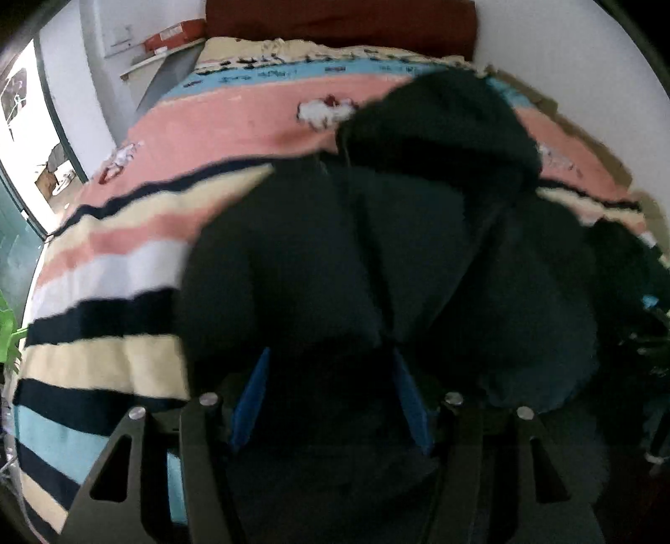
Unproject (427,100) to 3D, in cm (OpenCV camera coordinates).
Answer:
(9.8, -18.7, 20.2)

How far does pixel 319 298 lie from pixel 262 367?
39mm

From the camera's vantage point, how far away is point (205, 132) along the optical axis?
0.334m

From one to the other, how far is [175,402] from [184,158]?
1.011 ft

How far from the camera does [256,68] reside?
2.149 feet

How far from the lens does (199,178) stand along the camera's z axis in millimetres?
248

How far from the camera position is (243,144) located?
0.978ft

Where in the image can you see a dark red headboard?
(335,21)

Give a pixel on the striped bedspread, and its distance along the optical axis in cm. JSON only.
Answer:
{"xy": [125, 260], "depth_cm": 18.4}

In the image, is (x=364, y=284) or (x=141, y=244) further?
(x=141, y=244)

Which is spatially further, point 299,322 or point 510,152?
point 510,152

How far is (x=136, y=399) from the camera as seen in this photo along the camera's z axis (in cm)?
13.1

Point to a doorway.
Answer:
(25,138)

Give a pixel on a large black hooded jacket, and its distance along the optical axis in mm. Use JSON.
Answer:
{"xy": [398, 260], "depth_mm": 117}

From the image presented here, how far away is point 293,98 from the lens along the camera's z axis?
1.420ft

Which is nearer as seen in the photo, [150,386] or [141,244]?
[150,386]

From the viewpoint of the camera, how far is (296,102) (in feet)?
1.368

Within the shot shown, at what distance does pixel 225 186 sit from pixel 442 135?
0.216 metres

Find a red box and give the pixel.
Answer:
(167, 37)

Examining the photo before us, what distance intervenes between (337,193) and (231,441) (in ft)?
0.401

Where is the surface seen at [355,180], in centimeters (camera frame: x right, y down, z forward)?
(1.3, -5.8, 13.7)

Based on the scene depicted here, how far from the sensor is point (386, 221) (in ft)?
0.406
